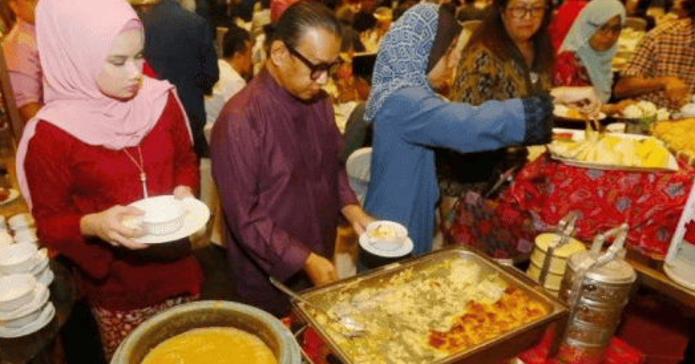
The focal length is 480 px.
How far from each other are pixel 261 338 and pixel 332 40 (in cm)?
93

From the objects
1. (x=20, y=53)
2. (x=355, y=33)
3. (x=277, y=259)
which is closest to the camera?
(x=277, y=259)

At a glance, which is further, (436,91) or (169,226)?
(436,91)

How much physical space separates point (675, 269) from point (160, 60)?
336 centimetres

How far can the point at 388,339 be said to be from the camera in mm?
1193

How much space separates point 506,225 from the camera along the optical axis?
2.11m

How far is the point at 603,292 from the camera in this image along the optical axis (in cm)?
131

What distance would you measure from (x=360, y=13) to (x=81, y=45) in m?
5.36

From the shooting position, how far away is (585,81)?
11.4 ft

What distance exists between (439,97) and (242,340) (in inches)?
47.8

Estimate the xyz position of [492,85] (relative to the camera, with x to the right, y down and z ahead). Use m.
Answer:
(0.60, -0.40, 2.07)

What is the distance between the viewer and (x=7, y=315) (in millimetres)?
1411

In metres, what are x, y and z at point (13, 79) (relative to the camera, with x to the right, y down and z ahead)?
(-2.07, -0.64, 2.85)

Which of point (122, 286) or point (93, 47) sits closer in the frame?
point (93, 47)

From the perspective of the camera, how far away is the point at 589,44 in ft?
11.6

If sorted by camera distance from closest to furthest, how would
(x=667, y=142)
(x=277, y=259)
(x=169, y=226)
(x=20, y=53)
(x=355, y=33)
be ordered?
(x=169, y=226)
(x=277, y=259)
(x=667, y=142)
(x=20, y=53)
(x=355, y=33)

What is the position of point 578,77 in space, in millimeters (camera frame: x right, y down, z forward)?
(1588, -721, 3466)

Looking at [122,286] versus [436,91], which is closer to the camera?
[122,286]

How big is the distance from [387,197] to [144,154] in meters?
0.98

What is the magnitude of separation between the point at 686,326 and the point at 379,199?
1.41 metres

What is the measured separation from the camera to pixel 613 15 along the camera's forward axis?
11.2ft

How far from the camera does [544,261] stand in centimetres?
153

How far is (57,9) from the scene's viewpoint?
1.37 m
